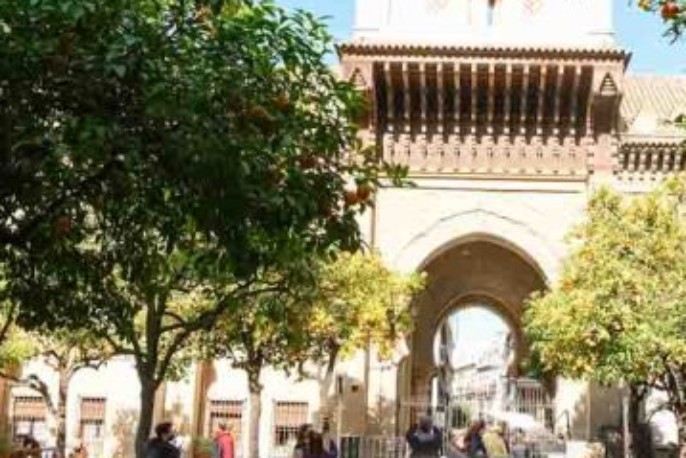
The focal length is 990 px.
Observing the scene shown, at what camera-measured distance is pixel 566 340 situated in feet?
67.4

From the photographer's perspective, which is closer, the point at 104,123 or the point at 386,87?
the point at 104,123

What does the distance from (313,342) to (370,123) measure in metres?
9.32

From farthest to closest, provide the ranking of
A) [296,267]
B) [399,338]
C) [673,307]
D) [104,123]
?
1. [399,338]
2. [673,307]
3. [296,267]
4. [104,123]

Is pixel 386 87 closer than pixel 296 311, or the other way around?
pixel 296 311

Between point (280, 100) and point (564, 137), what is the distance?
894 inches

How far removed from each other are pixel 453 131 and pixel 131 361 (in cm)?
1277

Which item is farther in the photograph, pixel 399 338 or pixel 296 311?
pixel 399 338

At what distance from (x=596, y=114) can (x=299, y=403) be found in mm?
13301

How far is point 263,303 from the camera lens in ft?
53.0

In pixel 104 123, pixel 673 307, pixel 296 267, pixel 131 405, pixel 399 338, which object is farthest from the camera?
pixel 131 405

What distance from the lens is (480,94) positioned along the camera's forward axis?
28023 mm

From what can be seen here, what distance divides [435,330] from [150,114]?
3114 cm

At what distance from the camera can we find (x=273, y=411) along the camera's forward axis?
32.4m

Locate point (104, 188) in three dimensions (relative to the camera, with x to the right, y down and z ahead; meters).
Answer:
(-1.58, -0.27, 7.03)

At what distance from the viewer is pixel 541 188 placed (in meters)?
28.1

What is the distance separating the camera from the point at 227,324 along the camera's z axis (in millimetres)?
18283

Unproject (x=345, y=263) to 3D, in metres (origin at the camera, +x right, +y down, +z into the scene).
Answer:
(0.09, 0.72, 20.69)

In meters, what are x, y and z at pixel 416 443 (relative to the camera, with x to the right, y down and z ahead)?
(0.99, 2.87, 13.16)

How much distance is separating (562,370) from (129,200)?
55.0 ft

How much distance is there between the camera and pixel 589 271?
2066 cm

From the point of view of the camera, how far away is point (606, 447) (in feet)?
82.5

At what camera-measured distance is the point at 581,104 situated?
27643mm
